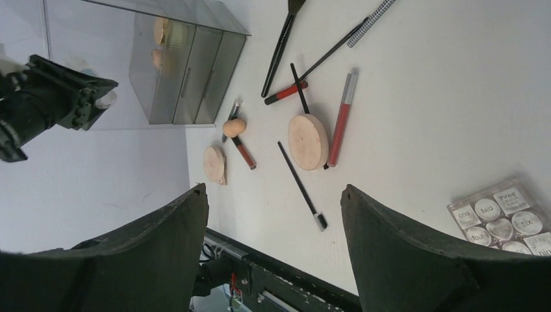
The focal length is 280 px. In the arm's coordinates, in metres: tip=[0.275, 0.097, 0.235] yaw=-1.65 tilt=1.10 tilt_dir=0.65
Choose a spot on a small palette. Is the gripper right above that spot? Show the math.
Small palette: pixel (499, 218)
Going straight down, the gripper lands at: (452, 151)
Offset right in the image ≈ 0.050 m
Offset up in the image ≈ -0.055 m
Image right, in the arm's axes = (cos(yaw), sin(yaw)) = (cos(-1.65), sin(-1.65)) = (-0.079, -0.997)
Image up, in the arm's axes = (-sin(yaw), cos(yaw)) = (0.997, -0.079)
Move = offset right × image right + offset up × image up = 0.050 × (-0.079, -0.997) + (-0.055) × (0.997, -0.079) = (-0.059, -0.046) m
New position = tip + move = (0.275, 0.097) + (-0.059, -0.046) = (0.216, 0.051) m
Distance to move = √((-0.059)² + (-0.046)²) = 0.075 m
Lined up (within 0.02 m)? 0.075 ≥ 0.02, so no
